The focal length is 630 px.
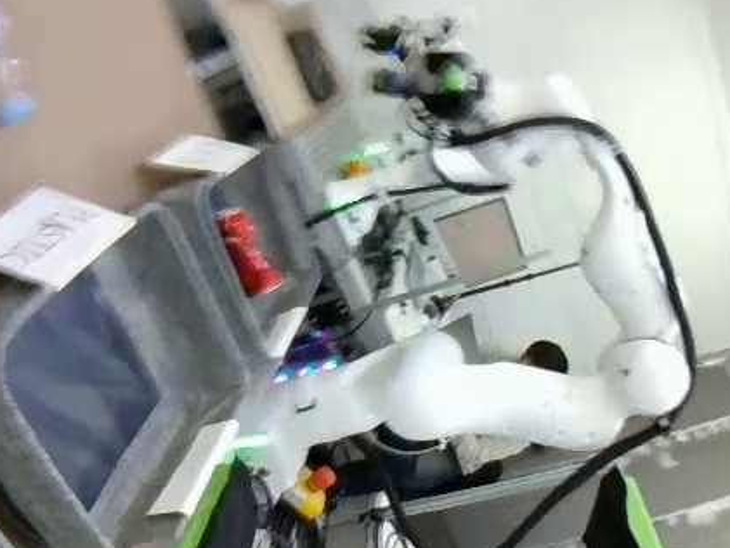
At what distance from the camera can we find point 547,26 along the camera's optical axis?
266.2cm

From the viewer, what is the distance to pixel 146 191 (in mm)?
670

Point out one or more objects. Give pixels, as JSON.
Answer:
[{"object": "red can", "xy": [241, 252]}]

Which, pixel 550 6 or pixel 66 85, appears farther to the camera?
pixel 550 6

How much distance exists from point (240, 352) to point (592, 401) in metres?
0.450

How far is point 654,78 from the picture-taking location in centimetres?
264.2

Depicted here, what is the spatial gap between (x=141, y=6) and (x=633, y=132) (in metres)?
2.560

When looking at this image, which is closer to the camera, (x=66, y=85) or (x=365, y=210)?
(x=66, y=85)

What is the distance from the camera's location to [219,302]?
1.992ft

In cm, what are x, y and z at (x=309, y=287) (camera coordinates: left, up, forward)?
(7.3, -1.7, 82.5)

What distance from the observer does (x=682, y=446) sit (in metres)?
2.970

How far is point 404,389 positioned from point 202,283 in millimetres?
331

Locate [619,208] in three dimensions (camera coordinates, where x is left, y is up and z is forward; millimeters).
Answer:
(-318, 86, 742)

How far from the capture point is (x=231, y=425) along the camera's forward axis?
55.3 centimetres

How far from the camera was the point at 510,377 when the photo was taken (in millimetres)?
785

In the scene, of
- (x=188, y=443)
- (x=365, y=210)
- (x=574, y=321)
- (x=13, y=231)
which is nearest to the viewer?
(x=13, y=231)

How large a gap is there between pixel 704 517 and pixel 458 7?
268.0 centimetres

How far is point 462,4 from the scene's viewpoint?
8.820 feet
